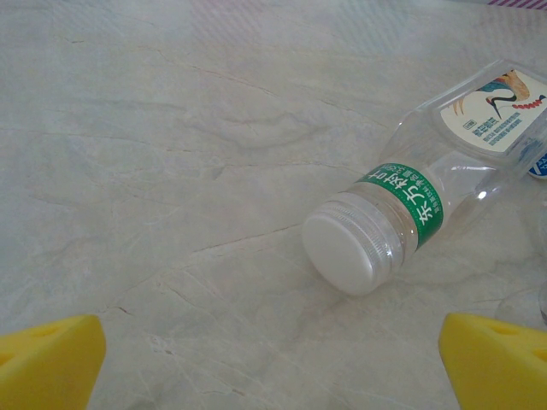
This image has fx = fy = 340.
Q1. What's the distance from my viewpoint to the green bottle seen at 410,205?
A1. 0.131 m

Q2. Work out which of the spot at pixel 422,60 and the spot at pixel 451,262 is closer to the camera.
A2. The spot at pixel 451,262

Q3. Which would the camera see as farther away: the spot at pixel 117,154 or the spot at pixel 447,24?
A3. The spot at pixel 447,24

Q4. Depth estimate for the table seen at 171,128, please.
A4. 0.214 m

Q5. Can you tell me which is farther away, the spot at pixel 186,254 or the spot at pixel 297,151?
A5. The spot at pixel 297,151

